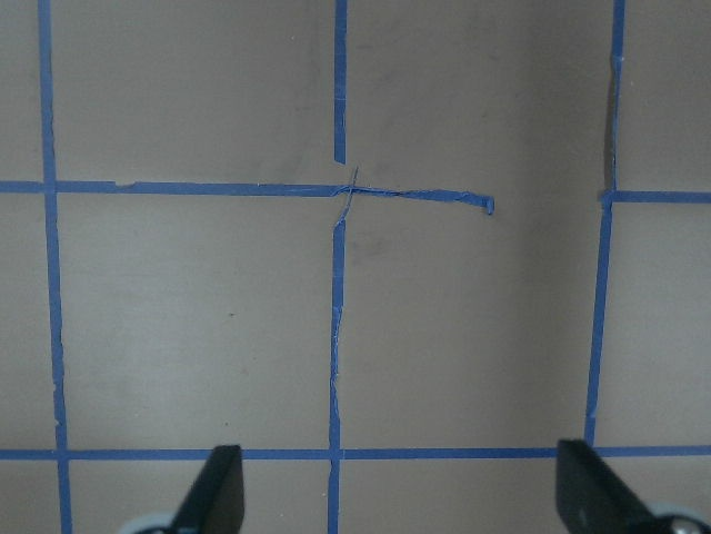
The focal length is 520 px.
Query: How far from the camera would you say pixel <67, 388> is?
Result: 45.0 centimeters
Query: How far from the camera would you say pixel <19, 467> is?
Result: 45.7 centimeters
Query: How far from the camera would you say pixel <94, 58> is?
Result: 41.8 centimeters
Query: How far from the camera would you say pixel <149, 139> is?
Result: 42.8 centimeters
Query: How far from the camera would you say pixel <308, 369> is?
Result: 45.8 centimeters
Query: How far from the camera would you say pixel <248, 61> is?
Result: 42.4 centimeters
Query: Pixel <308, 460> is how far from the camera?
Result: 46.8 centimeters
